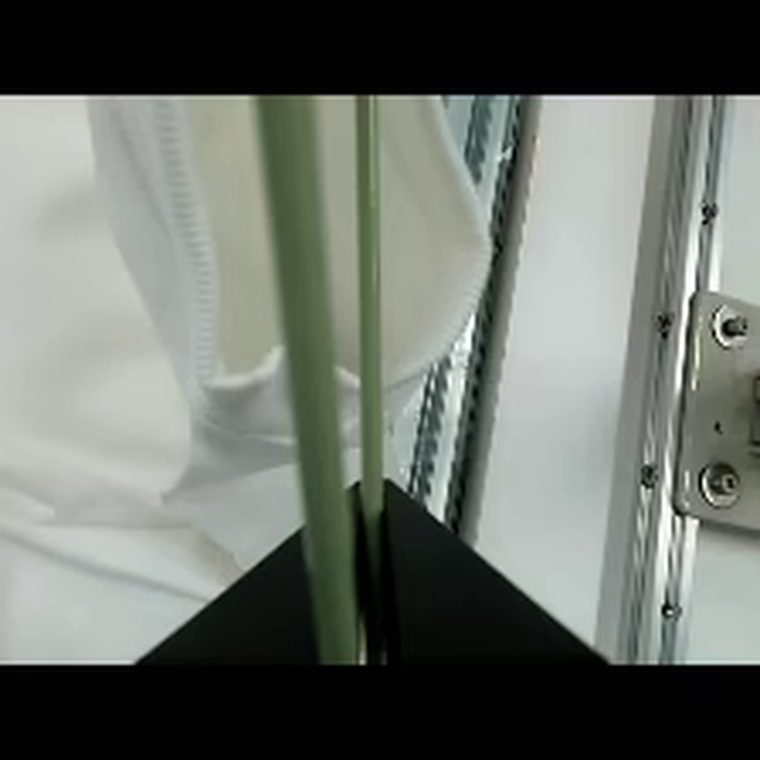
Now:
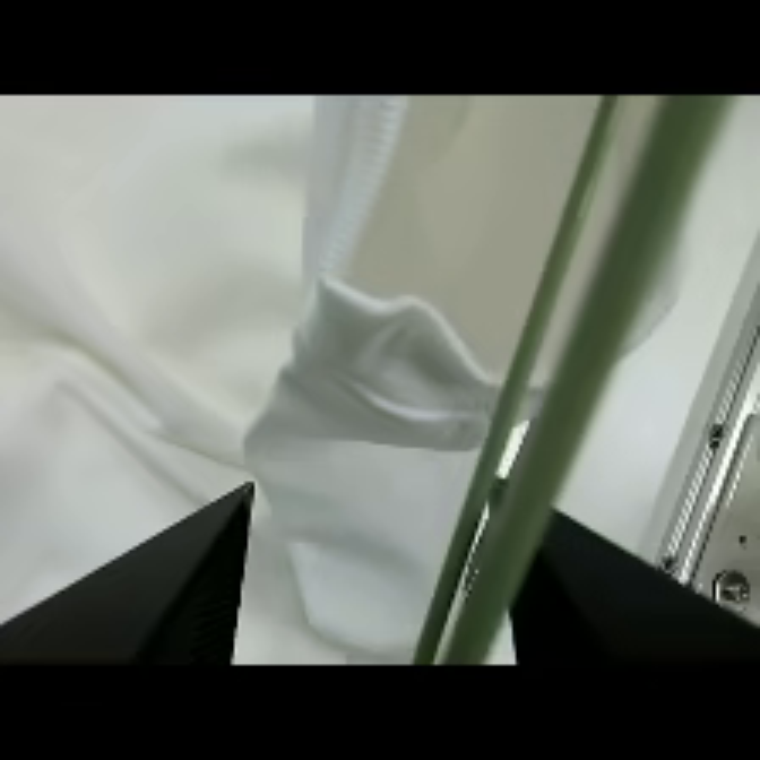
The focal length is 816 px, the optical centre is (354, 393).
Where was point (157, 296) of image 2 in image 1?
[13, 375]
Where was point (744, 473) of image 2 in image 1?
[702, 355]
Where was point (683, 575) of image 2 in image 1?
[666, 479]
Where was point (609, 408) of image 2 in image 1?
[543, 331]
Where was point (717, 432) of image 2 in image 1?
[665, 321]
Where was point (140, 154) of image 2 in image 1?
out of view
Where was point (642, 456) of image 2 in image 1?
[593, 369]
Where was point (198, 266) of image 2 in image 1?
[48, 327]
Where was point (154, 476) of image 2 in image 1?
[68, 567]
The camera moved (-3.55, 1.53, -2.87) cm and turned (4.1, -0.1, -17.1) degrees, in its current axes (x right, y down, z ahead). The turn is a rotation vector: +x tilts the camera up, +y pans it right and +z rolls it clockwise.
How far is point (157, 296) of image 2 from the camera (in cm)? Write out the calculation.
Match in image 1: (13, 375)
Lens distortion: small
Without the rotation = (13, 375) rotated by (-4.1, 0.1, 17.1) degrees = (27, 334)
Shift in x = 27 - 157 = -130 px
Pixels from centre = 27 - 354 = -327 px
Depth = (focal length * move right - pixels from centre * move ahead) / shift = (816 * (-3.55) - (-327) * (-2.87)) / (-130) = (-2896.8 - 938.49) / (-130) = -3835.29 / (-130) = 29.5 cm
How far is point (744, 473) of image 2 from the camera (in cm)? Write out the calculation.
Match in image 1: (702, 355)
Lens distortion: small
Without the rotation = (702, 355) rotated by (-4.1, 0.1, 17.1) degrees = (692, 517)
Shift in x = 692 - 744 = -52 px
Pixels from centre = 692 - 354 = 338 px
Depth = (focal length * move right - pixels from centre * move ahead) / shift = (816 * (-3.55) - 338 * (-2.87)) / (-52) = (-2896.8 - (-970.06)) / (-52) = -1926.74 / (-52) = 37.1 cm
